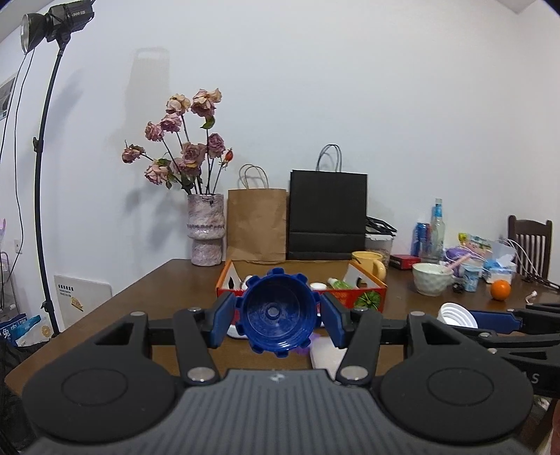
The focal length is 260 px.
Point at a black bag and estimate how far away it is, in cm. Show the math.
Location: (327, 206)
Endpoints: (289, 201), (366, 203)
Span in pixels = sqrt((366 - 289)**2 + (203 - 201)**2) = 77 px
True span ~ 25.5 cm
Distance = focal length * true span / span in pixels = 260 * 25.5 / 77 = 86.1 cm
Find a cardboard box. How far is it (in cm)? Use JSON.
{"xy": [317, 271], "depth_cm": 69.9}
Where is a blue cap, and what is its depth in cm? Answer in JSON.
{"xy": [277, 307], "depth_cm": 15.5}
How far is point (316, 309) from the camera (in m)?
0.145
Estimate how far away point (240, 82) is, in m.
0.874
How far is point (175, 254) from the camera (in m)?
0.972
